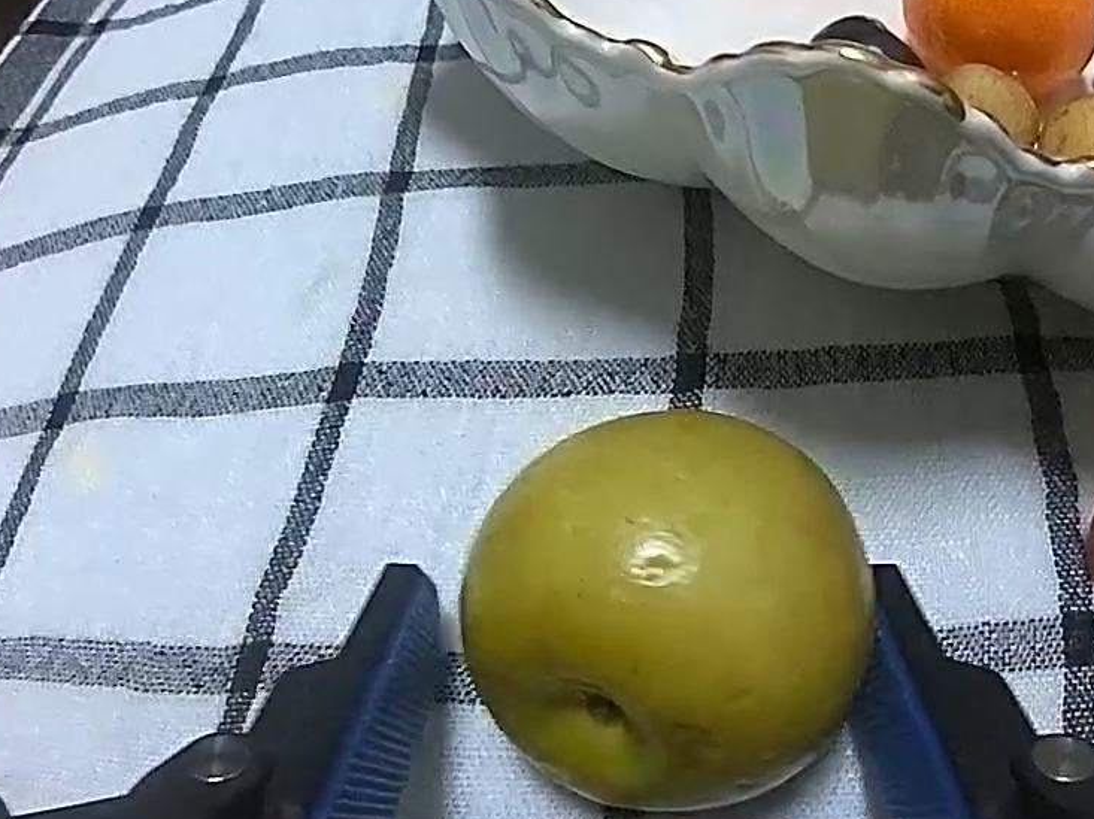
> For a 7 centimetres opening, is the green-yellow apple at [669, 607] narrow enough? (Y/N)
Y
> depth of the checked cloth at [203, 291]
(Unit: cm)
17
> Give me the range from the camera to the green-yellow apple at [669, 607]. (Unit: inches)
3
